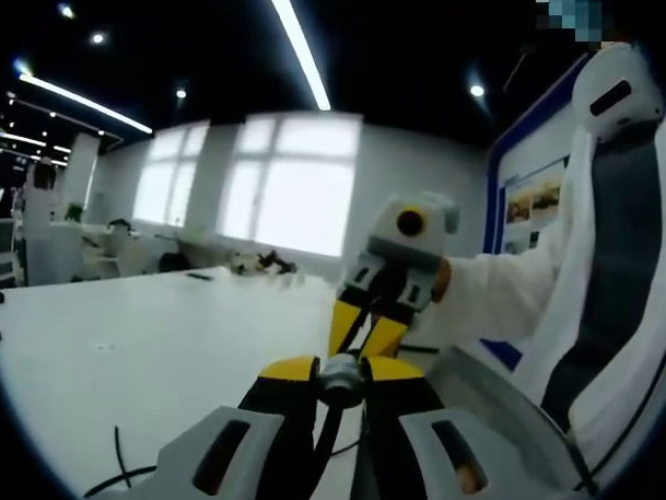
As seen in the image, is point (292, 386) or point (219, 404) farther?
point (219, 404)

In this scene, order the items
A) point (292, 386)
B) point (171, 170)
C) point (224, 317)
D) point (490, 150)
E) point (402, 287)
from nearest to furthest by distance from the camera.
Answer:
point (292, 386) → point (402, 287) → point (224, 317) → point (490, 150) → point (171, 170)

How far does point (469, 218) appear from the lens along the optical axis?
7.413 feet

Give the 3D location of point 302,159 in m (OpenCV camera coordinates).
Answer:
(-0.362, -1.064, 2.558)

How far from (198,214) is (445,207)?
10.578 feet

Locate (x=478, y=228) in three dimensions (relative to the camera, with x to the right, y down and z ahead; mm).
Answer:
(1639, -252, 2242)

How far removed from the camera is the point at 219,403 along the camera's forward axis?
0.341m

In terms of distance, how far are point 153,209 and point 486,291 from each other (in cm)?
409.6

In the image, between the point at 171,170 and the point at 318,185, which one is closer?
the point at 318,185

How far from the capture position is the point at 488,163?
7.037ft

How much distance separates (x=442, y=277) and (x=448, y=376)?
0.482ft

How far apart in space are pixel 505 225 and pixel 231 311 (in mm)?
2270

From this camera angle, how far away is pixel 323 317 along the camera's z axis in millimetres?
1017

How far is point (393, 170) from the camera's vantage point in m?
2.401

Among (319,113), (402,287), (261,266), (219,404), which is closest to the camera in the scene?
(402,287)

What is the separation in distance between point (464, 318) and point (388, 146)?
8.281 ft

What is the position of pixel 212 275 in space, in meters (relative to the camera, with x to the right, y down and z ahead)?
(-0.802, 0.165, 1.392)

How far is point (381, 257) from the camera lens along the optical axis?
22.8 centimetres

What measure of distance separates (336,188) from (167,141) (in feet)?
10.023

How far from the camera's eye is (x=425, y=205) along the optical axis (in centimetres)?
20.0

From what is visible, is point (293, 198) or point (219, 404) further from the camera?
point (293, 198)

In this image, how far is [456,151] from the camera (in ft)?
7.440

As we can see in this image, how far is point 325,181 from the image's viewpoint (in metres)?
2.526
